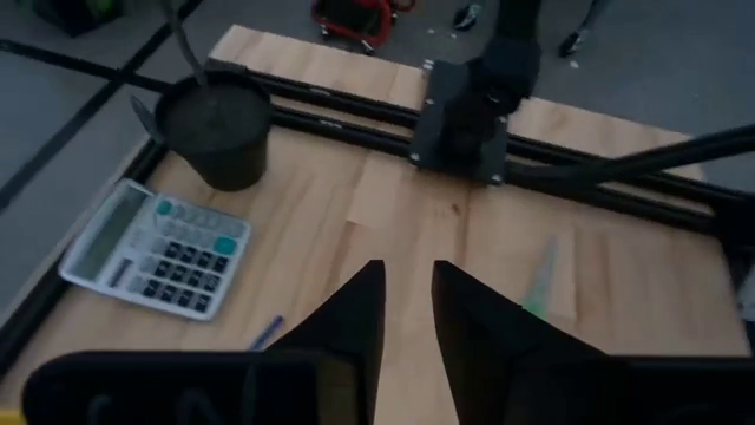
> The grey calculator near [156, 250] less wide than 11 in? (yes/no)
Yes.
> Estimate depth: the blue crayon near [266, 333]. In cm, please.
38 cm.
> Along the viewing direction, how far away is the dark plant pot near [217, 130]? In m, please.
0.40 m.
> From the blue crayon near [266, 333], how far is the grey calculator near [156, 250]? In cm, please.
14 cm.
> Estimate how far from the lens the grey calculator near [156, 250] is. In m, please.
0.39 m.
